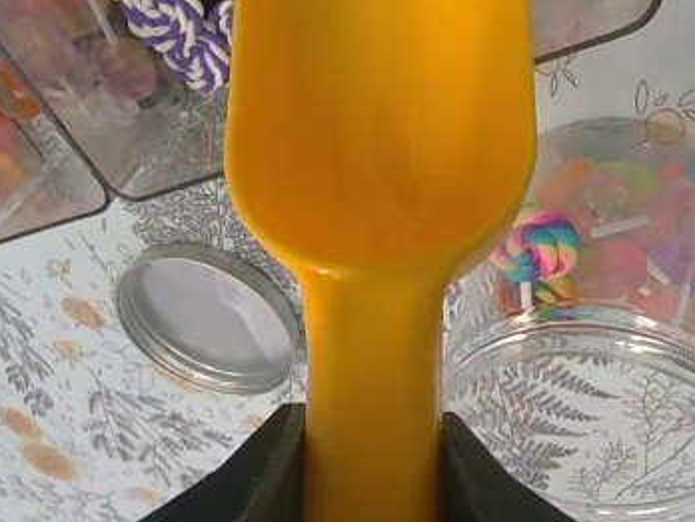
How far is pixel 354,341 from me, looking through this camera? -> 0.118 metres
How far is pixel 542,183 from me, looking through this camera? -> 0.238 metres
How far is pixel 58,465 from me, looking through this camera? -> 0.511 metres
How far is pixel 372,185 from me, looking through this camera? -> 0.123 metres
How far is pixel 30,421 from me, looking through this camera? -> 0.483 metres
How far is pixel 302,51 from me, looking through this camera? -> 0.128 metres
